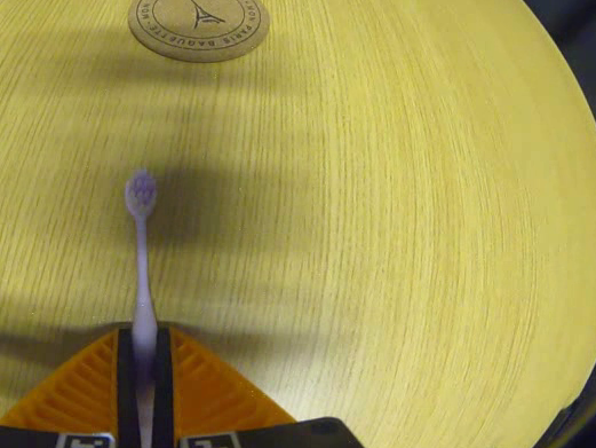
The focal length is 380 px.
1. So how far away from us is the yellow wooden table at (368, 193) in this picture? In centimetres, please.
20.0
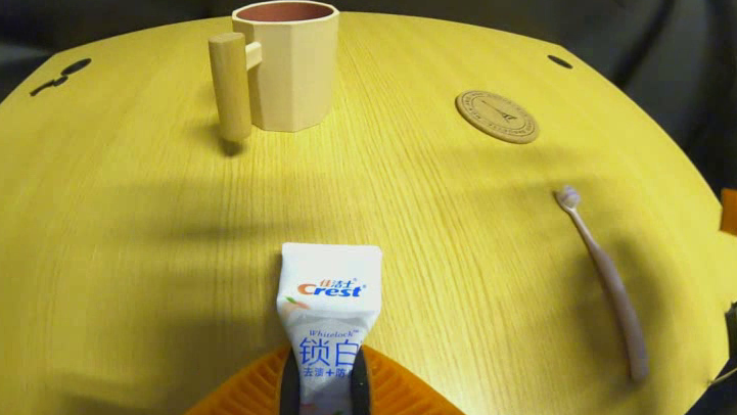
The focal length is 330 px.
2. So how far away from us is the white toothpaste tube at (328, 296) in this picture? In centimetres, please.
13.5
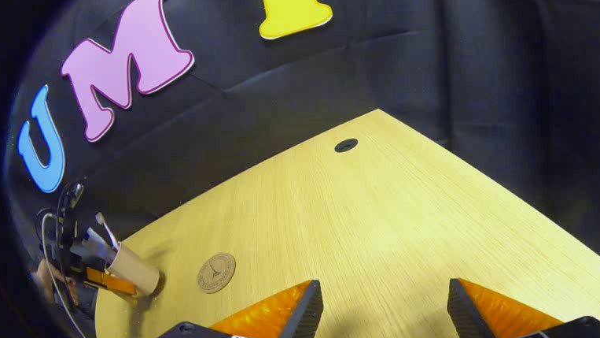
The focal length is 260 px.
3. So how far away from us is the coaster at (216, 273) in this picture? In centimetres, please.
37.0
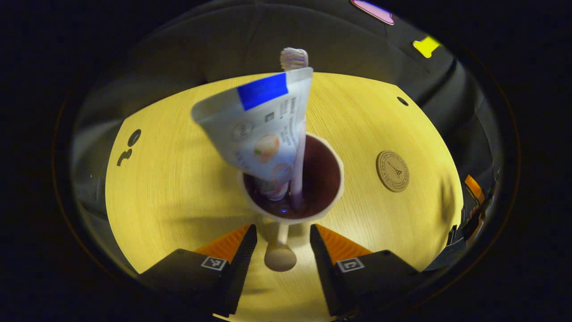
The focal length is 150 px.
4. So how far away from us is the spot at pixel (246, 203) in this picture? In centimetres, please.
17.8
